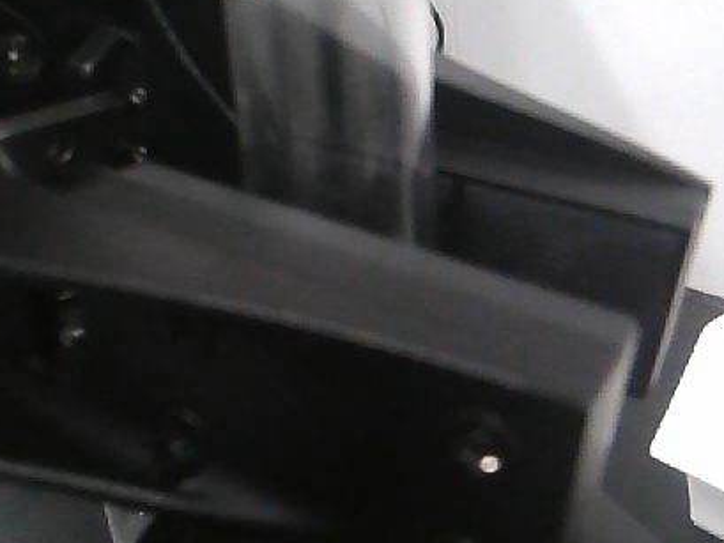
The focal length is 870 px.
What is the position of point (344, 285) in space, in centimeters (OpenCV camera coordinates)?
(-0.1, 0.1, 6.8)

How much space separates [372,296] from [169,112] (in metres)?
0.081

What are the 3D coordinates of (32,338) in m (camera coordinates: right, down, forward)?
(-0.026, 0.005, 0.069)

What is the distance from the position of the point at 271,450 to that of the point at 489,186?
53 mm

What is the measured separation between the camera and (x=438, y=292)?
0.069 metres

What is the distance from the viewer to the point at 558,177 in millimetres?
111

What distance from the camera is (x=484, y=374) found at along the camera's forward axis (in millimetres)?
60

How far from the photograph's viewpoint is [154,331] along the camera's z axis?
0.066 m

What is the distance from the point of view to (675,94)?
73.6 cm

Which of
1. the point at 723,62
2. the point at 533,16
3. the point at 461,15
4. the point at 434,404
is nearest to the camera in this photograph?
the point at 434,404

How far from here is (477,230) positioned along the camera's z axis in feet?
0.370

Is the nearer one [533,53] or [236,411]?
[236,411]

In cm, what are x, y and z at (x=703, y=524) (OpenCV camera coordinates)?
(18.2, 13.5, 47.1)

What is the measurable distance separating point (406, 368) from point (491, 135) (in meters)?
0.062

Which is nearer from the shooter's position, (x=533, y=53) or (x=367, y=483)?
(x=367, y=483)

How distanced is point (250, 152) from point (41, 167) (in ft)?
0.174

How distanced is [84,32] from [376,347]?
9.4 cm

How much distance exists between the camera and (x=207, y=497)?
2.88 inches

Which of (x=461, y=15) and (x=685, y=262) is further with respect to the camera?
(x=461, y=15)

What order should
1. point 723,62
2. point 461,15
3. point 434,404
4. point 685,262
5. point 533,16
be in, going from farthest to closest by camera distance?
point 461,15
point 533,16
point 723,62
point 685,262
point 434,404

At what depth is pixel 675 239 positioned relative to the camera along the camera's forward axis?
104 millimetres

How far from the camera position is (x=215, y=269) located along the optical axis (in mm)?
68
